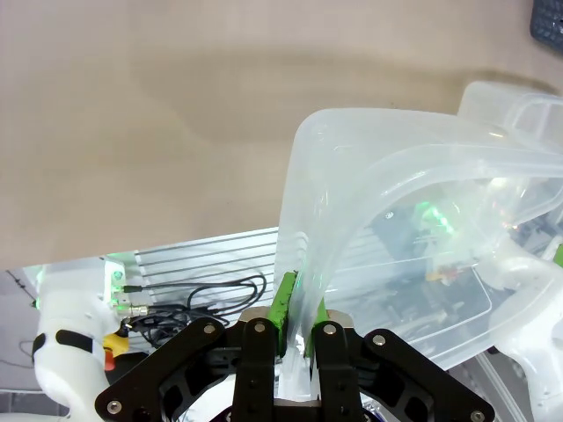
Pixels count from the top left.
* **far object pixel (84,237) vs pixel (52,314):** Pixel (52,314).
* **pixel (394,41) depth:** 28 centimetres.
* **pixel (103,88) depth from viewpoint:** 23 centimetres.
* **pixel (84,237) distance from pixel (243,39):** 27 centimetres.
* **depth excess of pixel (213,276) over pixel (243,39):** 38 centimetres.
